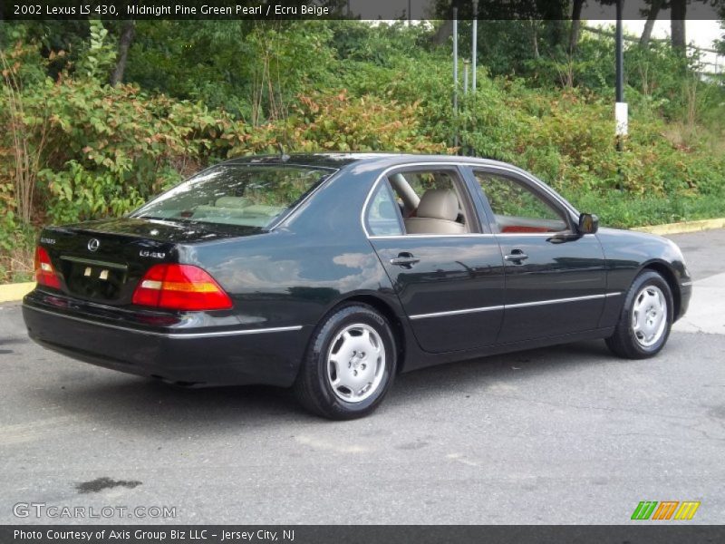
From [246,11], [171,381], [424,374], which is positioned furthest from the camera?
[246,11]

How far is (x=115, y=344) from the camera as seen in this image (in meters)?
5.22

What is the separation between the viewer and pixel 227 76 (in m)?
16.4

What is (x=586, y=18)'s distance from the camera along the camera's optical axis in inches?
1280

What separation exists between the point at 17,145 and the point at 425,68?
11.2 metres

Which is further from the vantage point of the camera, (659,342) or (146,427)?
(659,342)

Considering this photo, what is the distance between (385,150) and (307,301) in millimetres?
9312

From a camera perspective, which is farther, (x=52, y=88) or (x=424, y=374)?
(x=52, y=88)

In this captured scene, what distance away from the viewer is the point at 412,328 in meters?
5.92

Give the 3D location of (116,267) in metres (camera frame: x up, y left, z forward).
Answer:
(0.02, 1.29, 5.34)

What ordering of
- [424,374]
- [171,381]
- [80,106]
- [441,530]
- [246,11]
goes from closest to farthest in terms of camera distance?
[441,530] → [171,381] → [424,374] → [80,106] → [246,11]

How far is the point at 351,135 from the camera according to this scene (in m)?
14.4

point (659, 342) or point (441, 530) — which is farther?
point (659, 342)

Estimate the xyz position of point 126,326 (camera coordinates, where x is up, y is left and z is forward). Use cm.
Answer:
(-28, 120, 518)

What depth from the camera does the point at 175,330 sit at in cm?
502

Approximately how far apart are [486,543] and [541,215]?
3.61 metres

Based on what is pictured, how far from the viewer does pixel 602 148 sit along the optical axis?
20.9 meters

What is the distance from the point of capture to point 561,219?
23.2ft

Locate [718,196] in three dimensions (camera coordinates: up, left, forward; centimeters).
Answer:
(168, -792, 2266)

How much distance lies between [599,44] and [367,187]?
92.6ft

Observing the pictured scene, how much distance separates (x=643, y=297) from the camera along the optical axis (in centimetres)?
752

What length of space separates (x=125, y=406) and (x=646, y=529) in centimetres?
313

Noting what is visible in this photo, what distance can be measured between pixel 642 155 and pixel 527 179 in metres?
15.8
